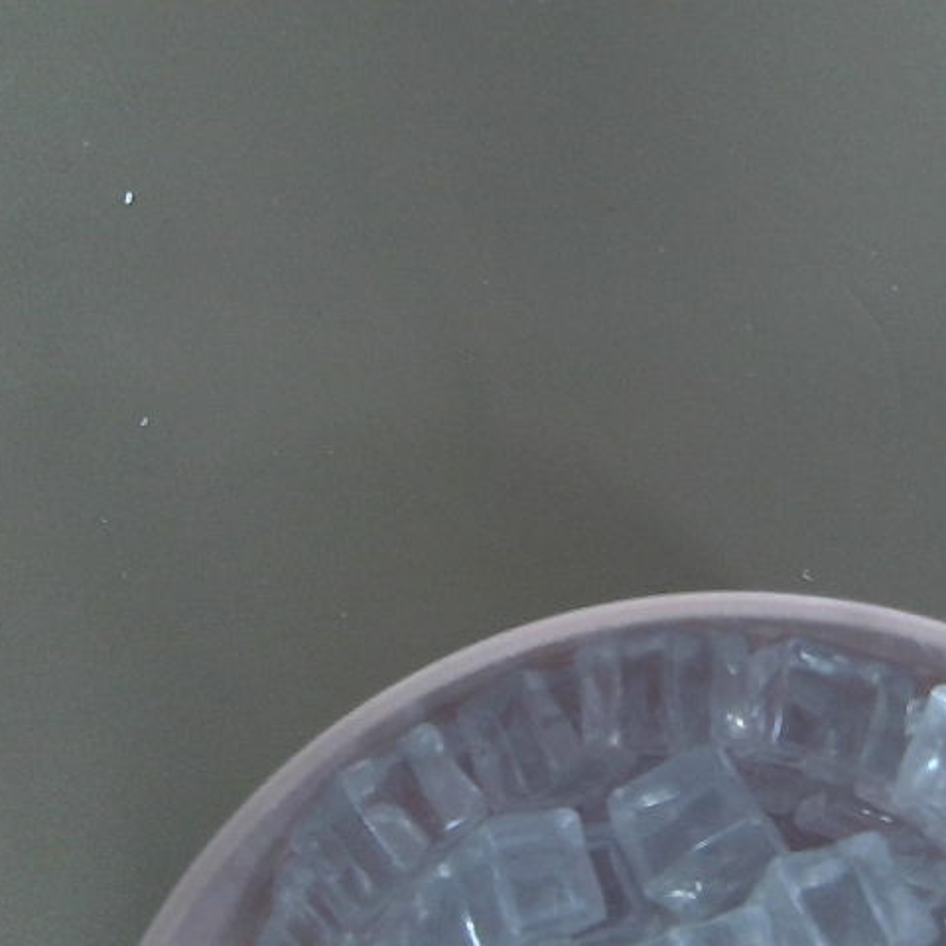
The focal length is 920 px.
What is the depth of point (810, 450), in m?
0.233
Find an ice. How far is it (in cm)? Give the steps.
Position in the image: (696, 836)
Edge pixels: (657, 767), (732, 900)
Size in pixels = sqrt((732 - 657)^2 + (900 - 767)^2) = 153 px
Real size ≈ 2.5 cm
Depth = focal length * real size / size in pixels = 920 * 2.5 / 153 = 15.0 cm
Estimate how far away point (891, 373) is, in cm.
23.4
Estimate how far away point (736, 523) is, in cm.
23.2
